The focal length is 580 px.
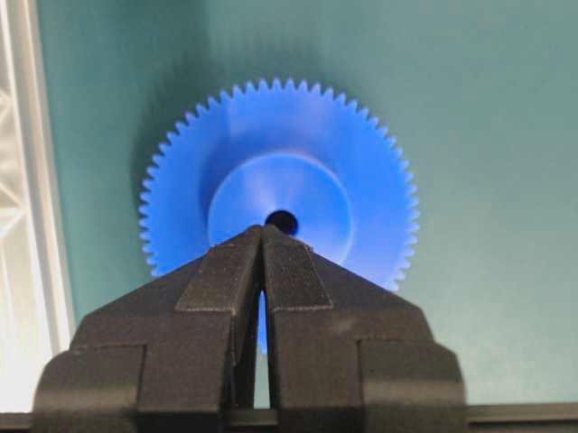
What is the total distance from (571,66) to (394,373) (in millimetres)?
188

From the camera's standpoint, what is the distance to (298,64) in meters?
0.219

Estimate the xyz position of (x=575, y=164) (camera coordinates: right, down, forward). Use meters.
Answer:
(0.118, -0.019, 0.227)

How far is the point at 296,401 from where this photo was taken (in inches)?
3.25

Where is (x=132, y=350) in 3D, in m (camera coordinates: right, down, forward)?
(-0.023, 0.022, 0.090)

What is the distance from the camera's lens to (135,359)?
8.9cm

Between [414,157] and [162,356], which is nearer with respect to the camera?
[162,356]

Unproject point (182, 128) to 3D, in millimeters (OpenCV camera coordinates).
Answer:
(-35, -31, 210)

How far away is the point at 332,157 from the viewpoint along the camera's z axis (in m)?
0.212

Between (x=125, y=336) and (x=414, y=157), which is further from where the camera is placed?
(x=414, y=157)

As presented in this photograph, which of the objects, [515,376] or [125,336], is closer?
[125,336]

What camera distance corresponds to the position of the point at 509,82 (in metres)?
0.221

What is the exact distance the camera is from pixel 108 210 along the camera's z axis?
227 millimetres

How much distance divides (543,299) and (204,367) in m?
0.192

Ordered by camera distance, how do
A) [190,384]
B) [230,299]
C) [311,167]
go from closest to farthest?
[190,384] → [230,299] → [311,167]

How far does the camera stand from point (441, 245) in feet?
0.761

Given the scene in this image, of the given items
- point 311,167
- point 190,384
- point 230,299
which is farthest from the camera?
point 311,167

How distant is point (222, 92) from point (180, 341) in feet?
0.441

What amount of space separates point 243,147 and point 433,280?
95 mm

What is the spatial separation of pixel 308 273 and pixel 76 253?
14.1cm

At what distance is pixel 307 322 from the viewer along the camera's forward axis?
9.4 cm

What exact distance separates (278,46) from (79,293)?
12.6cm

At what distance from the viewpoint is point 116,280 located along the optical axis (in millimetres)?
231
